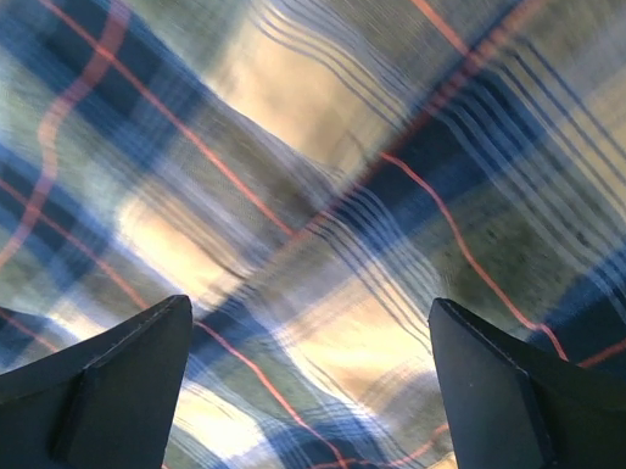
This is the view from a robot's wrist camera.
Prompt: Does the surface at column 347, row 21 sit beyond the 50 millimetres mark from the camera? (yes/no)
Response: Yes

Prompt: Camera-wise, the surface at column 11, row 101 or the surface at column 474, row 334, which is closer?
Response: surface at column 474, row 334

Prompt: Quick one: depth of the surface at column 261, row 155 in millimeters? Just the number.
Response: 168

